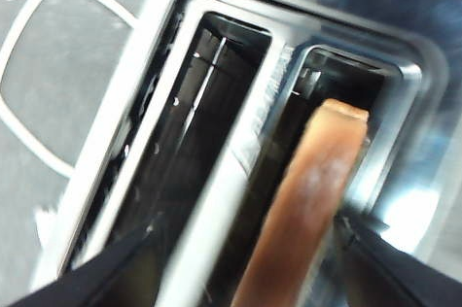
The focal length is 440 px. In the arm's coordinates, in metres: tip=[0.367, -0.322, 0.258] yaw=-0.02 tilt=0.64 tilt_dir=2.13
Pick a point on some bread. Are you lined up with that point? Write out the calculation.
Bread: pixel (307, 224)
Spot straight below the gripper: (282, 238)
Error right in the image: about 0.008 m
Error up in the image: about 0.004 m
Image right, in the arm's axes = (cos(yaw), sin(yaw)) = (cos(-0.02), sin(-0.02)) = (1.000, -0.020)
Image up, in the arm's axes = (-sin(yaw), cos(yaw)) = (0.020, 1.000)
Move = error right * image right + error up * image up = 0.008 * (1.000, -0.020) + 0.004 * (0.020, 1.000) = (0.008, 0.004) m
New position = tip + move = (0.367, -0.322) + (0.008, 0.004) = (0.375, -0.318) m
Distance to move = sqrt(0.008^2 + 0.004^2) = 0.009 m
Lined up (within 0.02 m)? 0.009 < 0.02, so yes
